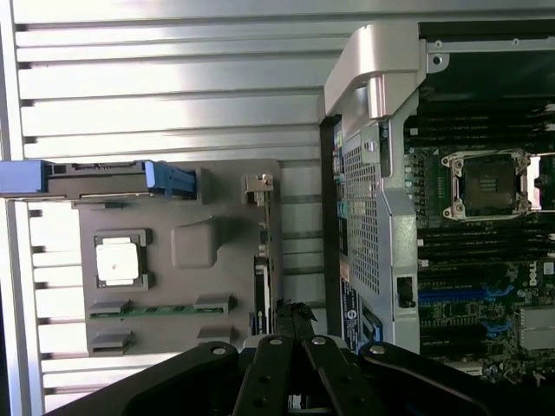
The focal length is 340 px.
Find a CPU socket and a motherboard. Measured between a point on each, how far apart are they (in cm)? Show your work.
CPU socket: at (488, 178), depth ≈ 36.4 cm
Motherboard: at (480, 158), depth ≈ 36.3 cm
Offset in the image plane ≈ 2.3 cm
Depth offset = 36.4 - 36.3 = 0.1 cm
Total distance = √(offset in the image plane² + depth offset²) = √(2.3² + 0.1²) = 2.3 cm
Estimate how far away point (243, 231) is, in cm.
37.3
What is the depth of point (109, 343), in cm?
34.8
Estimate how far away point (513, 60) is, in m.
0.232
